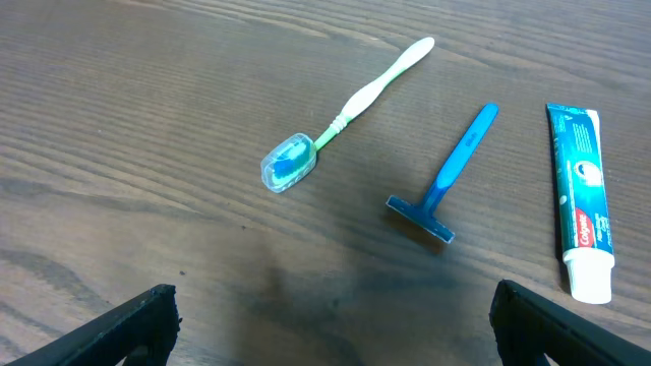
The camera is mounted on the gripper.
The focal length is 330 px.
To list the green toothbrush at (288, 163) after the teal Colgate toothpaste tube at (588, 258) when naming things across the image from one edge to the other, which edge, left or right, do you begin at?
right

Sliding the teal Colgate toothpaste tube at (588, 258) away from the green toothbrush at (288, 163)? Push it left or right, as the camera sees it?
right

Once the picture is rotated 180 degrees, which would have the smaller top-origin y pixel value, the green toothbrush at (288, 163) or the teal Colgate toothpaste tube at (588, 258)?
the teal Colgate toothpaste tube

